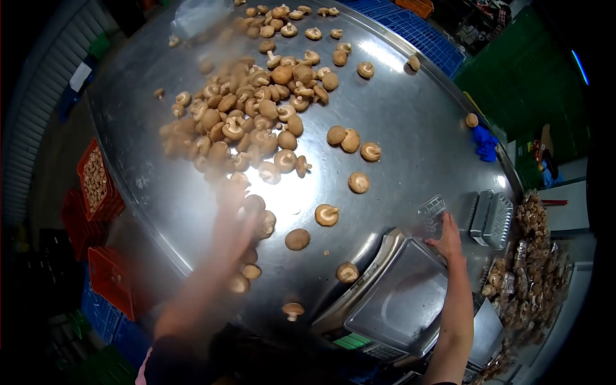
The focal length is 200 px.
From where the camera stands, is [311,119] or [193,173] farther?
[311,119]

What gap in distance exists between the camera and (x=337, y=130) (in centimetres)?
46.5

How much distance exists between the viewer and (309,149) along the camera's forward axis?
500mm

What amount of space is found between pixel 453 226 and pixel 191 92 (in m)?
0.86

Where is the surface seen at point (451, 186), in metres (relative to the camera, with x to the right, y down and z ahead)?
(0.491, -0.005, 0.512)

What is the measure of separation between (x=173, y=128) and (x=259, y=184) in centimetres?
30.0

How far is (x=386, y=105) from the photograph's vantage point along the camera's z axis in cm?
52.7

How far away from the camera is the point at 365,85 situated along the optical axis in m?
0.53

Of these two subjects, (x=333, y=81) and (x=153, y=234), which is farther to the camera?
(x=333, y=81)

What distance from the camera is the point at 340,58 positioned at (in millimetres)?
503

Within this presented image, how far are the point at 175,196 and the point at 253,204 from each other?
0.753 ft

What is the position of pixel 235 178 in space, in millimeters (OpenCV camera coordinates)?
(-159, -24, 463)

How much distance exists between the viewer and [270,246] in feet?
1.51

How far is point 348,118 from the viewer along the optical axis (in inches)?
20.19

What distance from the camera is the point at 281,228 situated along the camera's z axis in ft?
1.55

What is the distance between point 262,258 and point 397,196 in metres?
0.39

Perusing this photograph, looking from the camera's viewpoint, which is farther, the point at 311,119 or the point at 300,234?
the point at 311,119

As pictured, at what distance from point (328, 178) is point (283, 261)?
0.762 ft

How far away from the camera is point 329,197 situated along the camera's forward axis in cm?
48.6

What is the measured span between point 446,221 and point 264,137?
53.6cm

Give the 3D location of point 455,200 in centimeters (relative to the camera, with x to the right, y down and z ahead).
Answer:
(52.0, 4.1, 51.4)
